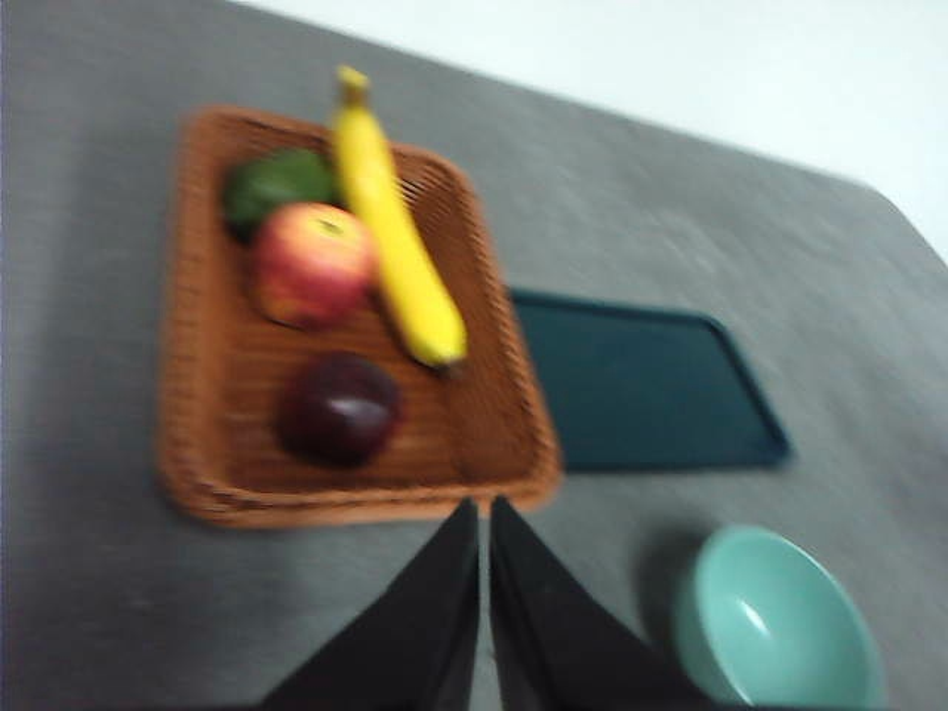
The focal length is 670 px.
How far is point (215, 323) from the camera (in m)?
0.368
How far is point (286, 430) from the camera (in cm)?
36.4
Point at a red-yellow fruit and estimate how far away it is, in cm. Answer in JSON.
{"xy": [308, 265], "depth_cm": 36.6}
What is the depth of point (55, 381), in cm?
33.7
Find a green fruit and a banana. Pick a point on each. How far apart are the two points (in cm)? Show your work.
Green fruit: pixel (274, 184), depth ~ 40.7 cm
Banana: pixel (393, 245), depth ~ 42.8 cm
Offset across the image ~ 7.6 cm
Depth offset = 42.8 - 40.7 = 2.1 cm
Total distance = sqrt(offset across the image**2 + depth offset**2) = sqrt(7.6**2 + 2.1**2) = 7.9 cm
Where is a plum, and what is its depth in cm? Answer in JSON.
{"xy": [342, 411], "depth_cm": 32.2}
